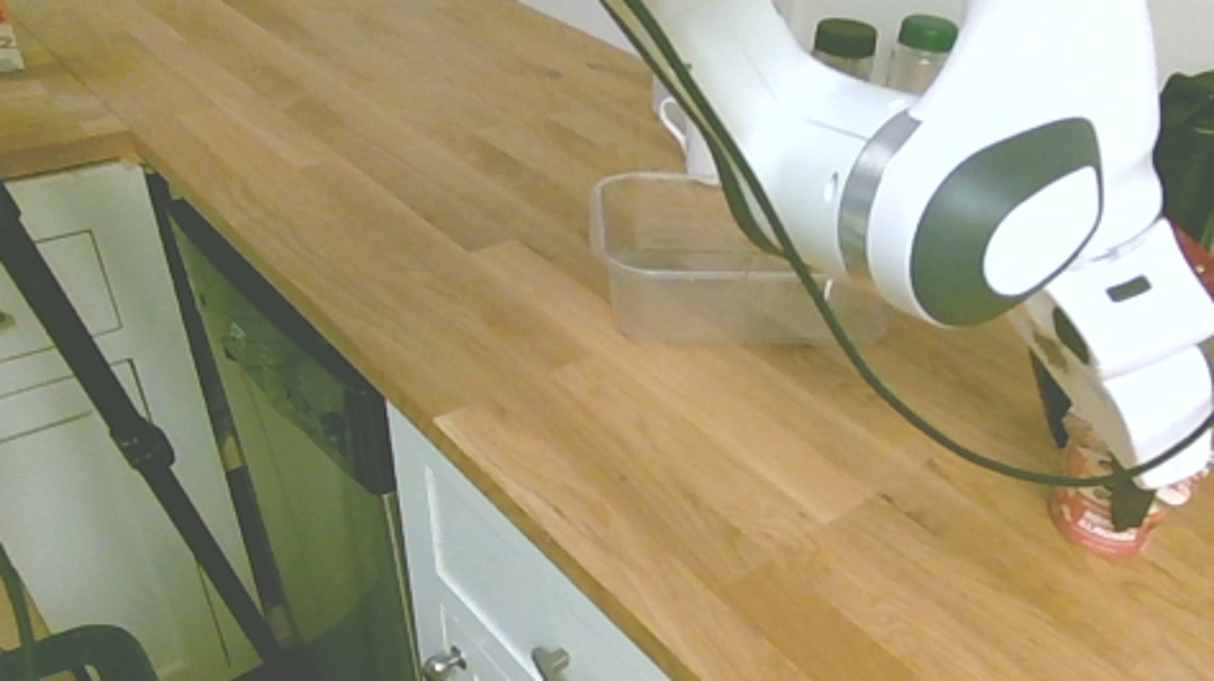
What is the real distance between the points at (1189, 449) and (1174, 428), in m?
0.018
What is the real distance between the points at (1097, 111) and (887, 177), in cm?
10.0
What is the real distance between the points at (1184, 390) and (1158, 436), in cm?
2.6
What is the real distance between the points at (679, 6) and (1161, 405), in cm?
29.6
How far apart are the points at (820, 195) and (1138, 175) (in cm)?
15.4
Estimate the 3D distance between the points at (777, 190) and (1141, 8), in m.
0.177
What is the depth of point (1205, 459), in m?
0.513
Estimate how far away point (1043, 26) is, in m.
0.421
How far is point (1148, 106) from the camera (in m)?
0.456
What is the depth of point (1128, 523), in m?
0.610
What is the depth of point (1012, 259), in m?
0.429
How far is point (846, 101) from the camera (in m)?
0.478
